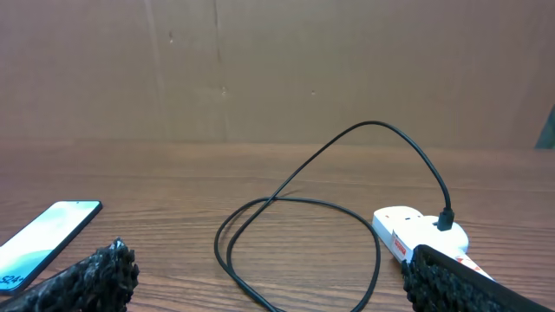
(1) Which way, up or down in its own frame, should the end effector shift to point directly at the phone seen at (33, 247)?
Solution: You'd move down.
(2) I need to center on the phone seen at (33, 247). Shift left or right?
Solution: Confirmed: left.
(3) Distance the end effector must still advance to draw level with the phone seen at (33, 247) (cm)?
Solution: That'd be 19.2 centimeters.
